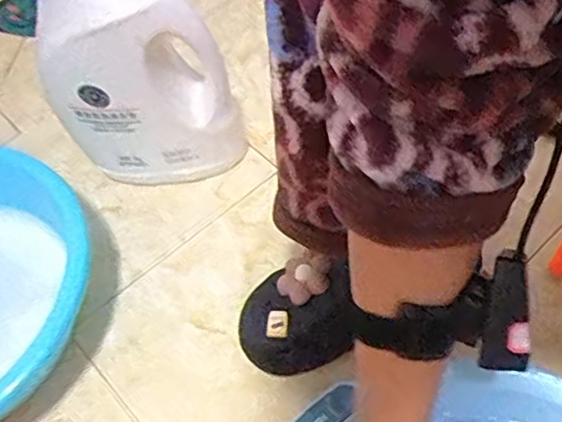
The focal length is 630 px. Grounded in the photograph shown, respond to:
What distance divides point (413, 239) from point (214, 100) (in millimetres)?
492

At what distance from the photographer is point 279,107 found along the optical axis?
0.457 meters

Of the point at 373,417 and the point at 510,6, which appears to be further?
the point at 373,417

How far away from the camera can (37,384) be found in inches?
27.04

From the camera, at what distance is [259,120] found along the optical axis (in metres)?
0.925

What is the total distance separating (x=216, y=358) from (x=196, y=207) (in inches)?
8.33

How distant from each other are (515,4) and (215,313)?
1.819ft

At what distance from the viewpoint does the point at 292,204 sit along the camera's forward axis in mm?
527

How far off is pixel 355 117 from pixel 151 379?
0.479 meters

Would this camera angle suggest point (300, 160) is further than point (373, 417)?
Yes

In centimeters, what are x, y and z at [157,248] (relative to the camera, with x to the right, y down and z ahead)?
(-14.7, 4.7, 79.3)

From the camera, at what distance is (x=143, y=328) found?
0.731 m

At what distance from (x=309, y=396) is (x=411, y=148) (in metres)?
0.421

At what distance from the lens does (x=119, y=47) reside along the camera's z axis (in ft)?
2.159

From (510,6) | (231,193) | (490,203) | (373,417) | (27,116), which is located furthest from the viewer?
(27,116)

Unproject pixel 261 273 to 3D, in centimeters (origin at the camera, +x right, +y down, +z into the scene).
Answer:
(-2.2, 7.4, 75.5)

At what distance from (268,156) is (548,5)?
2.006 ft

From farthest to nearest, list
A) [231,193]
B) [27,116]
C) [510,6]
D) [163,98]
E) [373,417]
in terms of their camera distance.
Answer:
[27,116]
[231,193]
[163,98]
[373,417]
[510,6]

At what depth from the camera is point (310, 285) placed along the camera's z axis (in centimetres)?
62.0

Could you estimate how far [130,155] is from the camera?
2.652 ft

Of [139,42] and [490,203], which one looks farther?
[139,42]

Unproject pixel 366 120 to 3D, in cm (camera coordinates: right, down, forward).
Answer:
(4.2, -4.5, 30.9)

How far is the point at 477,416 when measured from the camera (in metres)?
0.523
